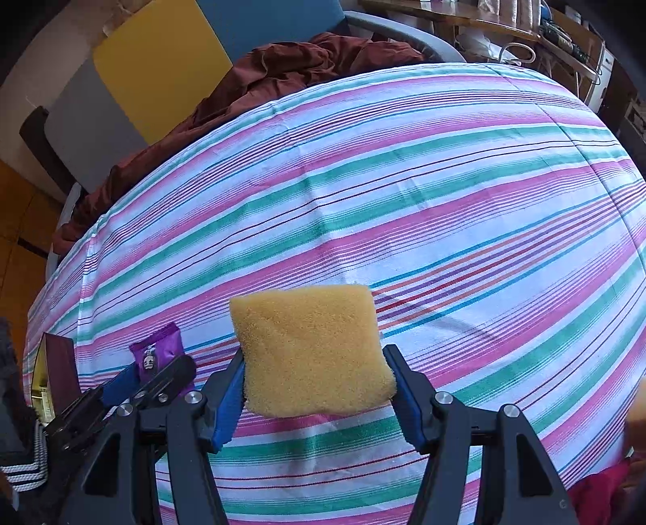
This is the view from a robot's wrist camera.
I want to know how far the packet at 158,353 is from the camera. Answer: 14 cm.
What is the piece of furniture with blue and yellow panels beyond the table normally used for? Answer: It is normally used for sitting on.
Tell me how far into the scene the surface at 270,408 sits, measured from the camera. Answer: Roughly 8 cm from the viewpoint.
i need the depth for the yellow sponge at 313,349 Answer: Depth: 9 cm.
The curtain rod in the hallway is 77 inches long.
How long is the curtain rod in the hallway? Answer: 77 inches
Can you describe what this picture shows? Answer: A black and blue gripper is at a table with a colourful striped cloth, with a soft tan block between its fingers, a small purple packet and an open box to the left, and a chair with dark brown fabric on it behind.
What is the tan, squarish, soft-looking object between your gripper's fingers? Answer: A sponge
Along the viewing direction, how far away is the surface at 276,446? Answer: I'd estimate 13 cm.
